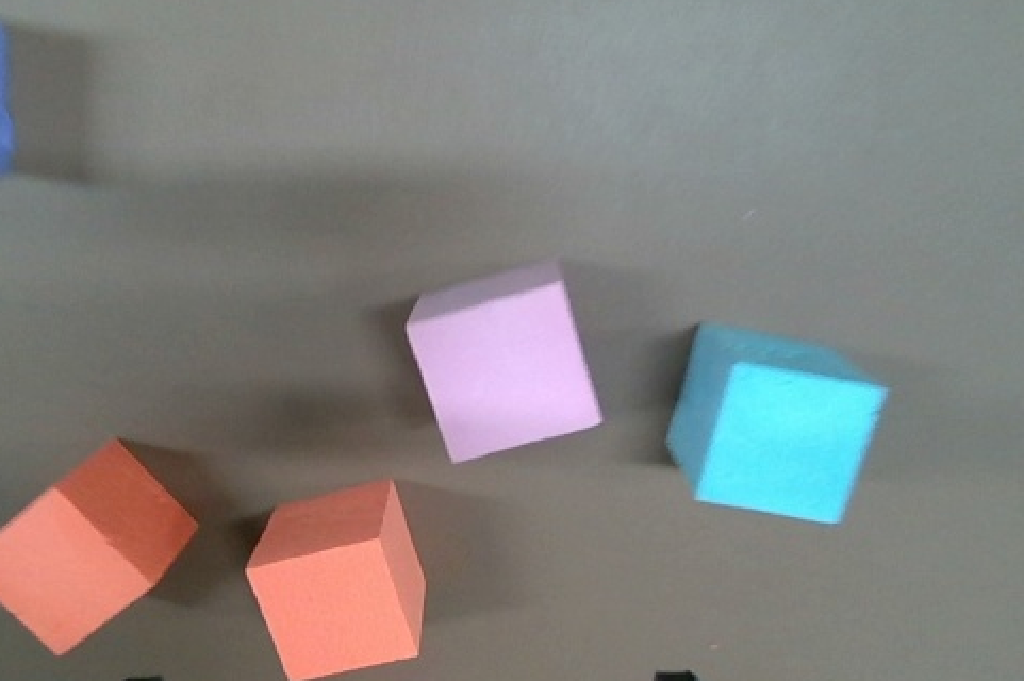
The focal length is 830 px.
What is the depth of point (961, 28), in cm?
32.4
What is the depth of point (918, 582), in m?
0.398
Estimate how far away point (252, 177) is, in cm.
35.5
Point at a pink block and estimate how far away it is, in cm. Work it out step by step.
Pixel: (492, 339)
Edge pixels: (423, 384), (577, 341)
Size in pixels = √((577 − 423)² + (384 − 341)²) = 160 px
Real size ≈ 6.1 cm
Distance from the camera = focal length × real size / size in pixels = 830 × 6.1 / 160 = 31.6 cm
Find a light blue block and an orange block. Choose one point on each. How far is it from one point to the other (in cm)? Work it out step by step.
Light blue block: at (775, 413), depth ≈ 31.0 cm
Orange block: at (94, 541), depth ≈ 34.4 cm
Offset across the image ≈ 27.8 cm
Depth offset = 34.4 − 31.0 = 3.4 cm
Distance = √(offset across the image² + depth offset²) = √(27.8² + 3.4²) = 28.0 cm
